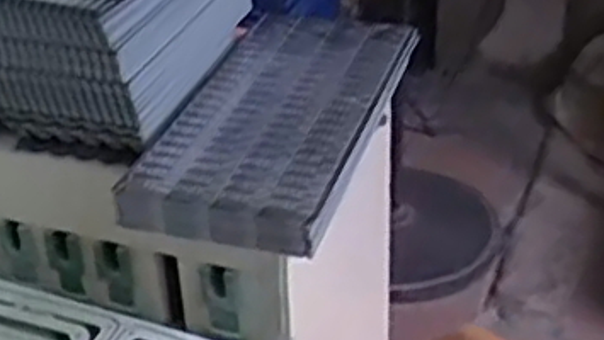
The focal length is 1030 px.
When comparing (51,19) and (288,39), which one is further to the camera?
(288,39)

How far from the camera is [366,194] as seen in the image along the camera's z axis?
2.560 ft

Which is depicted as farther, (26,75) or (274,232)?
(26,75)

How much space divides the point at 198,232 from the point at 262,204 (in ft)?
0.132

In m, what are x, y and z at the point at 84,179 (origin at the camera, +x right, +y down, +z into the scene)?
(-0.129, 0.005, 0.608)

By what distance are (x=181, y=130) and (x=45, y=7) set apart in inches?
3.93

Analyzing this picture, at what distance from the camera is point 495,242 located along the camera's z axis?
7.658 feet

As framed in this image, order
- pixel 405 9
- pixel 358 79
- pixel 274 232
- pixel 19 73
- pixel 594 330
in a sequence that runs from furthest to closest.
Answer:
pixel 405 9
pixel 594 330
pixel 358 79
pixel 19 73
pixel 274 232

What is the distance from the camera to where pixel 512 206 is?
2.449 meters

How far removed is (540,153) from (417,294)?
716 millimetres

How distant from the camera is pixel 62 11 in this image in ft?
1.792

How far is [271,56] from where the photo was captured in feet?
2.175

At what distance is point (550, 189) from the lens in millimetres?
2532

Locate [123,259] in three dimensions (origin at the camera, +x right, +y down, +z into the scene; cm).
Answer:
(-10.7, 5.4, 62.0)

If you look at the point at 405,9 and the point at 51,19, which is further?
the point at 405,9

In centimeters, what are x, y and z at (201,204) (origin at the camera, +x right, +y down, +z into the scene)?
(-5.1, 1.8, 51.9)

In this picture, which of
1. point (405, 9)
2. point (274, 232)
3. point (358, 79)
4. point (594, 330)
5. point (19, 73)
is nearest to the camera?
point (274, 232)

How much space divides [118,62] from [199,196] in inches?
3.50

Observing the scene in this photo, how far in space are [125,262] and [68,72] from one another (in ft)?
0.415

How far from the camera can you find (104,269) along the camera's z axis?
63.0 cm

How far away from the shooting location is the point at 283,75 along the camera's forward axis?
0.639 meters

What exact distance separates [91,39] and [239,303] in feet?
0.574

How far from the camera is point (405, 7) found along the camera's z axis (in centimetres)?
290.7
